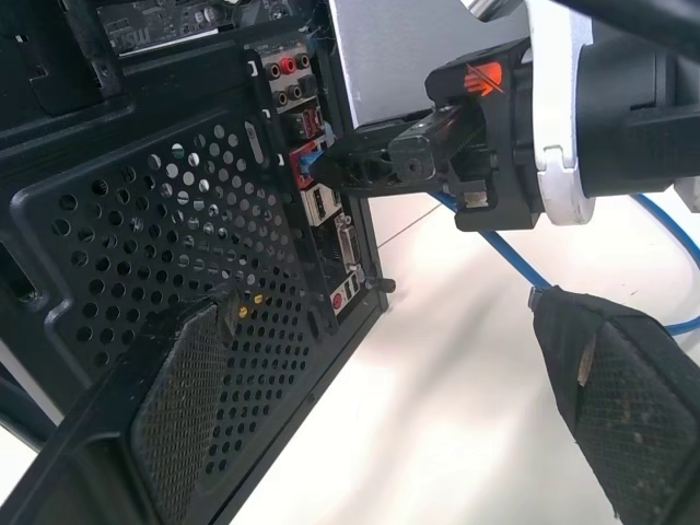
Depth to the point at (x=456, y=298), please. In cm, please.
About 29.5 centimetres.

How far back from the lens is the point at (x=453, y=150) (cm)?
About 12.8 centimetres.

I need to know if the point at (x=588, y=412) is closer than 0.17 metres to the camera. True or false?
True.

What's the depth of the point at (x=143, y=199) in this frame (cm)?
About 14.4 centimetres.

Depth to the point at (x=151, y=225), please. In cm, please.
About 14.8 centimetres.

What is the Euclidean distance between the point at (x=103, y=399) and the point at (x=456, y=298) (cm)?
About 25.8 centimetres.

